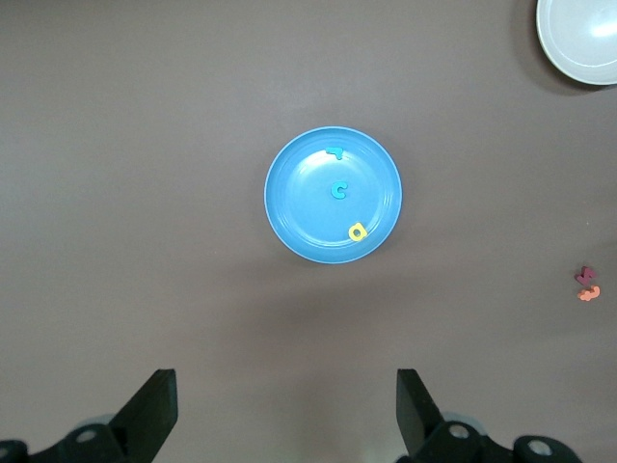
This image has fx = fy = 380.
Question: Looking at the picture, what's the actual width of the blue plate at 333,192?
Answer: 19.8 centimetres

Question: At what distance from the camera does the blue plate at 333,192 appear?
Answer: 55.3 centimetres

